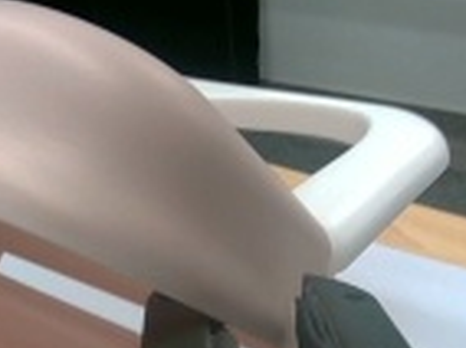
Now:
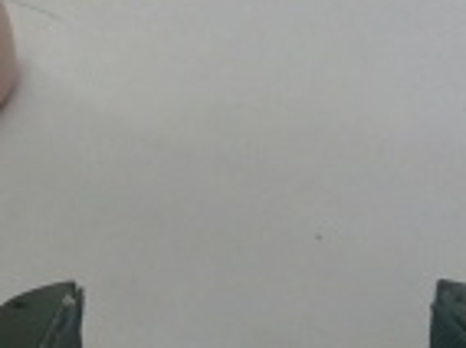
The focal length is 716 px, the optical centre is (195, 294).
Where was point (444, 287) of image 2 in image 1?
on the gripper
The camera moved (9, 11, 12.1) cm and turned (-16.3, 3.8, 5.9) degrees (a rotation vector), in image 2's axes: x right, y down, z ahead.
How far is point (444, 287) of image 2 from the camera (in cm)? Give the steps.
Same point in image 1: it moves with the camera, so can't triangulate
Depth by eye ~ 9.5 cm
